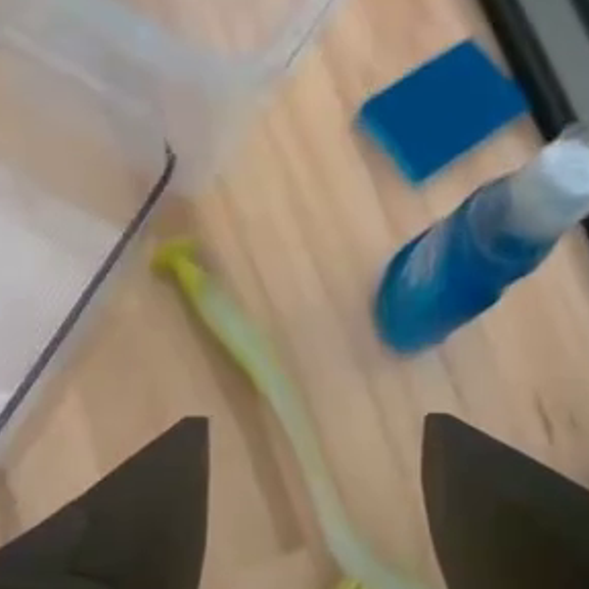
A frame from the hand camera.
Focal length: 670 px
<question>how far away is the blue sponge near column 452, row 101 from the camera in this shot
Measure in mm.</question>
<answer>The camera is 435 mm from the blue sponge near column 452, row 101.</answer>
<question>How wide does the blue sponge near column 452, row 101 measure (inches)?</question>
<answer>It measures about 2.5 in.</answer>
